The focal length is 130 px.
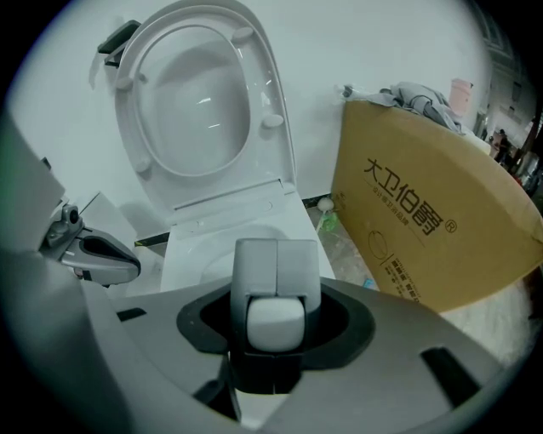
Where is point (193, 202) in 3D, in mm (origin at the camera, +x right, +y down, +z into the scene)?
(-208, -36, 312)

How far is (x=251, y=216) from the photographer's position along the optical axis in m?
0.30

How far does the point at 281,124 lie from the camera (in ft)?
0.74

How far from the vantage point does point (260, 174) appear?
1.010ft

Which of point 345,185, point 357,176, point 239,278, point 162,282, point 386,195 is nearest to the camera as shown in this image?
point 239,278

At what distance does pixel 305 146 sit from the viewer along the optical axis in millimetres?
563

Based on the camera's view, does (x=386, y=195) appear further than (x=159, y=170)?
Yes

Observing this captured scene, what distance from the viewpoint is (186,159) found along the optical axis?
0.27 metres

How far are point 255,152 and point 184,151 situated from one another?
0.583 feet

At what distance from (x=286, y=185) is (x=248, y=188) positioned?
9.9 cm

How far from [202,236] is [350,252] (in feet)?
2.31

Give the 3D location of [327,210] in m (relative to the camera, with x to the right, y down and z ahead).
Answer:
(0.369, -0.041, 0.808)

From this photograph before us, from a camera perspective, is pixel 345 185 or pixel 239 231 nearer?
pixel 239 231

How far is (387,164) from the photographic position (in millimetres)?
323

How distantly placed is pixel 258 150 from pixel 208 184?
14.2 cm

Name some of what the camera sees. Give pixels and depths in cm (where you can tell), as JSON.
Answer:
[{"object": "toilet brush", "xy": [325, 204], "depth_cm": 80.5}, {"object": "brown cardboard box", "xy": [425, 221]}]

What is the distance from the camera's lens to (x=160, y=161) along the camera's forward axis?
21.4cm

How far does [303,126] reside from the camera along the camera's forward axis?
1.598 feet
